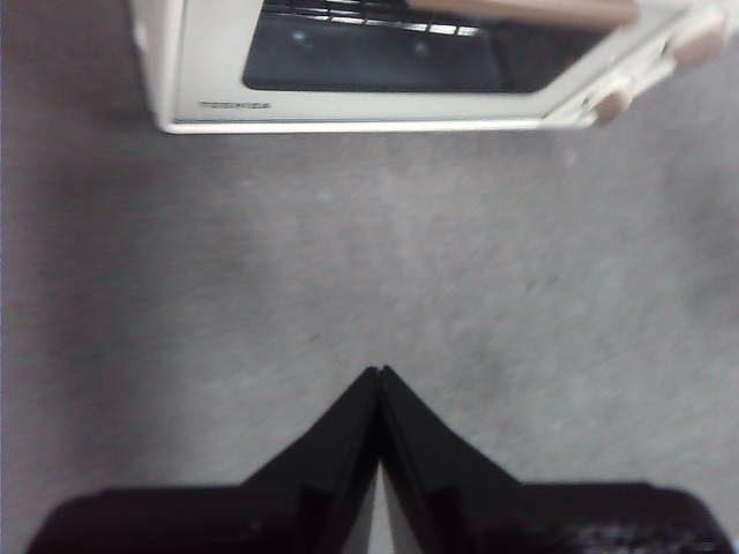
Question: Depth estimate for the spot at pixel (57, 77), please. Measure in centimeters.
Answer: The spot at pixel (57, 77) sits about 33.1 cm away.

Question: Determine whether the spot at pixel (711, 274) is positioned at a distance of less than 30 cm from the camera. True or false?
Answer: False

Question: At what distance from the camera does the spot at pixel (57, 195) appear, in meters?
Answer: 0.315 m or so.

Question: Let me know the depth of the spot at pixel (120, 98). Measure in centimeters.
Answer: Somewhere near 34.4 cm.

